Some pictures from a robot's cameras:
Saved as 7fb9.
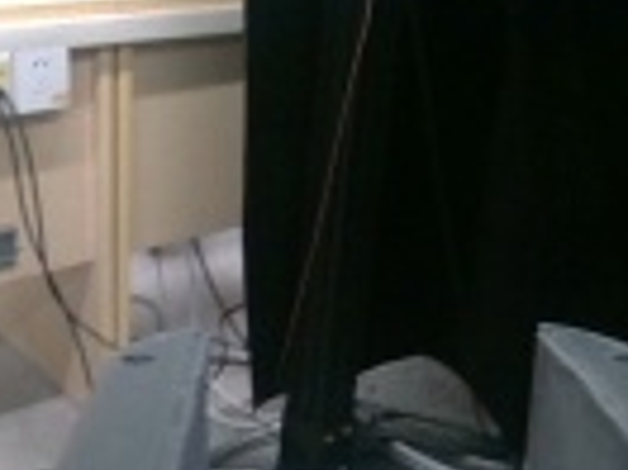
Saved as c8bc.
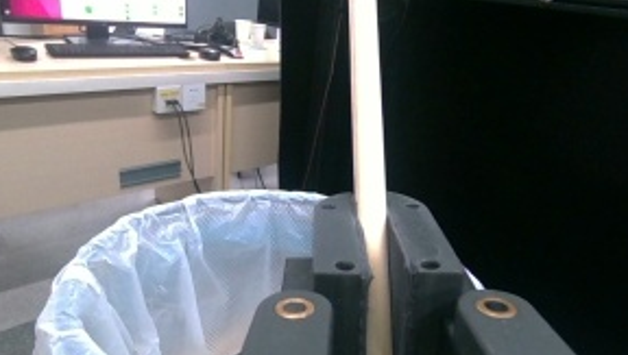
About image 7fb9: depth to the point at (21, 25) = 1.44 metres
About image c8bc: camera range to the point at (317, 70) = 1.54 metres
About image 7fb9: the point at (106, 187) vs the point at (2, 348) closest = the point at (106, 187)
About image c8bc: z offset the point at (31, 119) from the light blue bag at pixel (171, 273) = 1.00 metres
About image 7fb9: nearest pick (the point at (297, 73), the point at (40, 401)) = the point at (297, 73)
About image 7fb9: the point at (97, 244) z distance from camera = 1.66 metres
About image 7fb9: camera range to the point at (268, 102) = 1.45 metres
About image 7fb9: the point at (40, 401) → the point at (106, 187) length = 0.49 metres
